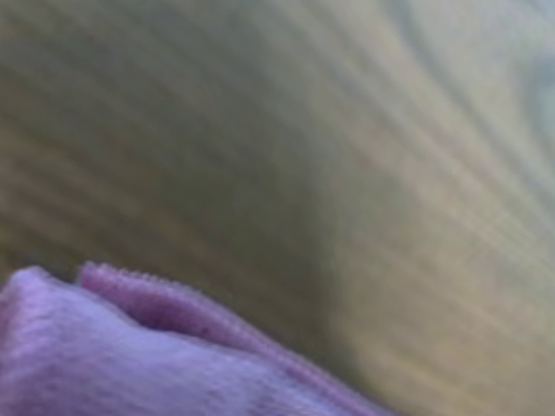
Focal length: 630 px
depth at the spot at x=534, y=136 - 9.5 inches
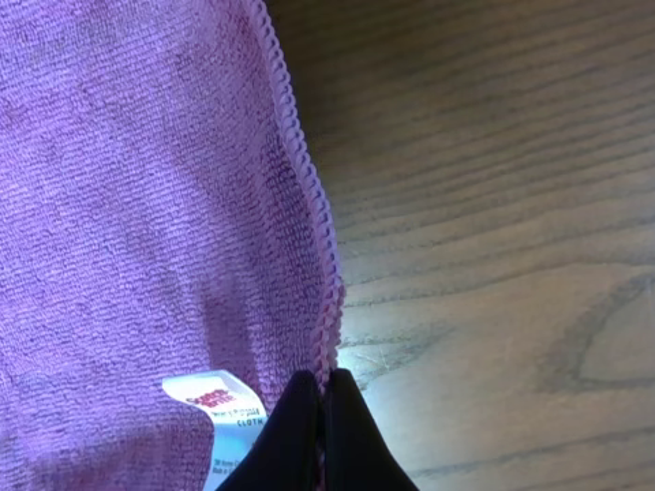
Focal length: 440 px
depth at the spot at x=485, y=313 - 6.6 inches
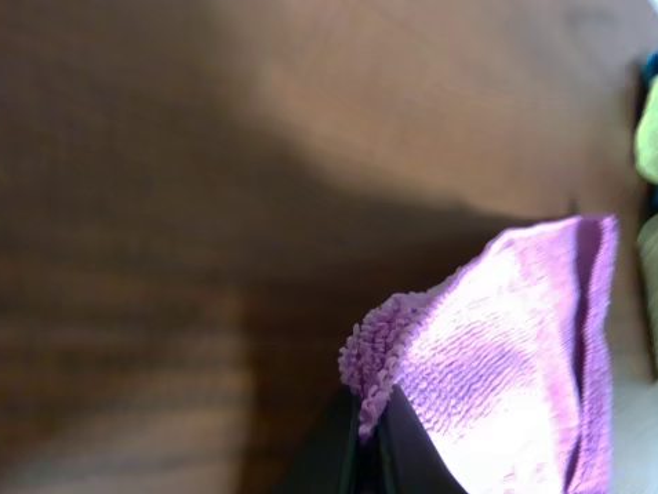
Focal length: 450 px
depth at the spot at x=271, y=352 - 5.3 inches
